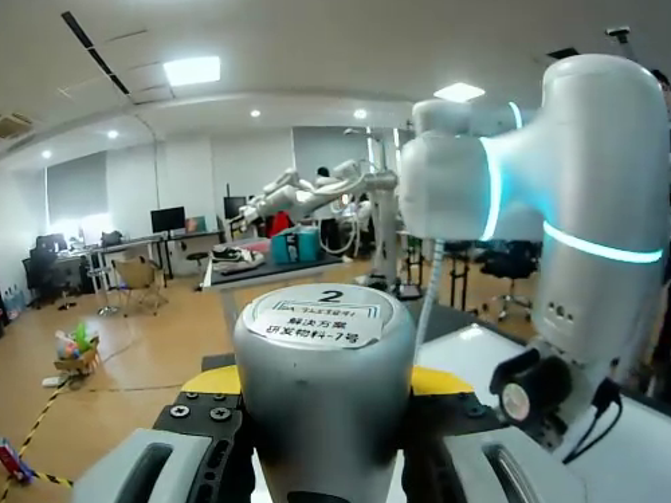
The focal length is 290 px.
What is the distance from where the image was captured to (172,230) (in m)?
4.076

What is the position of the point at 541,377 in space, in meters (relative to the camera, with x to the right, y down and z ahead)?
(0.148, 0.092, 0.150)

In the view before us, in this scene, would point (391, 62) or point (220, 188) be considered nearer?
point (391, 62)

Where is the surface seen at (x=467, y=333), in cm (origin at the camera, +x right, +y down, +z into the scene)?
(31.1, 19.4, 60.0)

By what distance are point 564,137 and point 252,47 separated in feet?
9.712

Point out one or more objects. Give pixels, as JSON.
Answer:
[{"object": "inspection probe", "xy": [324, 318]}]

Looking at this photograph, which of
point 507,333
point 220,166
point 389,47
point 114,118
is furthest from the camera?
point 220,166

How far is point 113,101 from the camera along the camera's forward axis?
2290 mm

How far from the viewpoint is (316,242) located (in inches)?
61.51

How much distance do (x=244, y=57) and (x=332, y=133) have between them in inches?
118.42

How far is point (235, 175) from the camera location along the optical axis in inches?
184.12

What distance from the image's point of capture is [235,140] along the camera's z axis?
4580 millimetres

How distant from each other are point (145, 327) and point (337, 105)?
3994mm

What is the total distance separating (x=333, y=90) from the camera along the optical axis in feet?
11.832

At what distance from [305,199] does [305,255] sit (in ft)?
1.051

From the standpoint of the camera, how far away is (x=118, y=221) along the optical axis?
3.835 metres

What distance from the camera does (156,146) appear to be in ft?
13.024

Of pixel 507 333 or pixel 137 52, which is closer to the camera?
pixel 507 333
